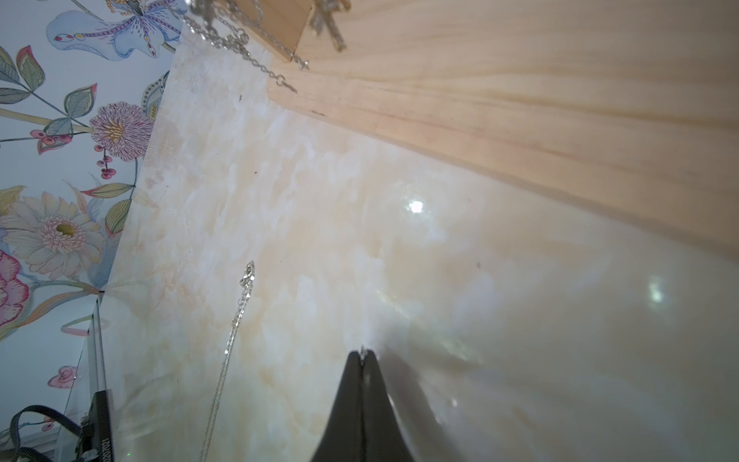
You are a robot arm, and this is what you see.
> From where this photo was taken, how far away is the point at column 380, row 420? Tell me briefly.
Close to 6 cm.
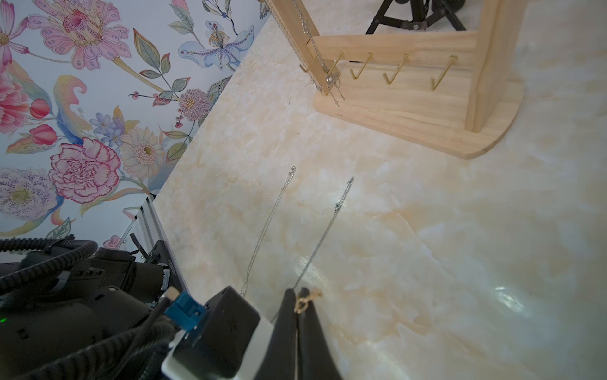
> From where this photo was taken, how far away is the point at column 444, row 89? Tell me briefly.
Close to 24 cm.
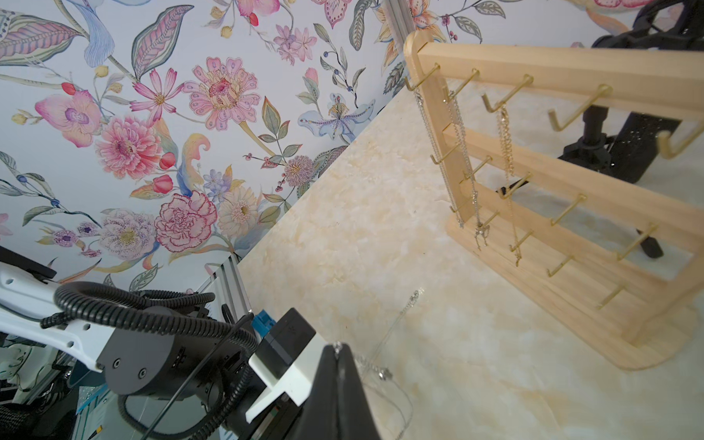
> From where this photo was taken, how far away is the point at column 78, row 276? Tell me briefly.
Close to 54 cm.
